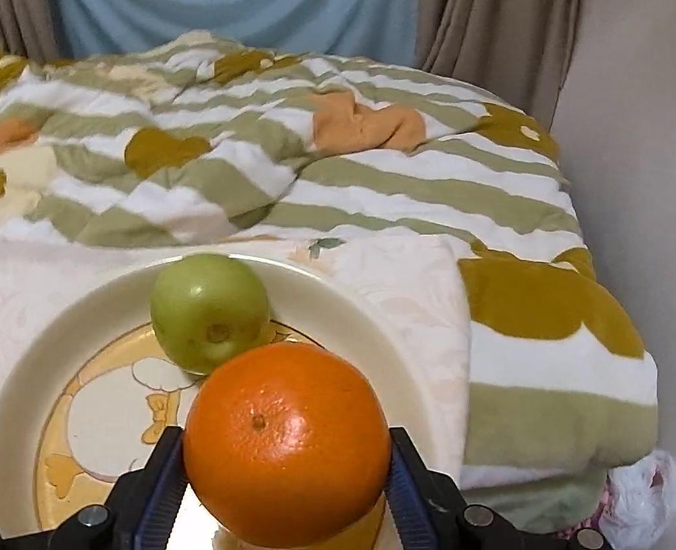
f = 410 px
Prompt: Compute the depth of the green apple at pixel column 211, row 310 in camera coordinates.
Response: about 15.3 centimeters

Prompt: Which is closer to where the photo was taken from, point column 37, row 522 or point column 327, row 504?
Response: point column 327, row 504

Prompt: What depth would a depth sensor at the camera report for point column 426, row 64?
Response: about 112.5 centimeters

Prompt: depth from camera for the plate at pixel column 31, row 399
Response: about 14.3 centimeters

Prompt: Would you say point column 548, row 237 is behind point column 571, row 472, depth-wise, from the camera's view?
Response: yes

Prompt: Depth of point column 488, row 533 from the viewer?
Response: about 6.5 centimeters

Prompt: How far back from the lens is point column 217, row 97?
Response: about 82.1 centimeters

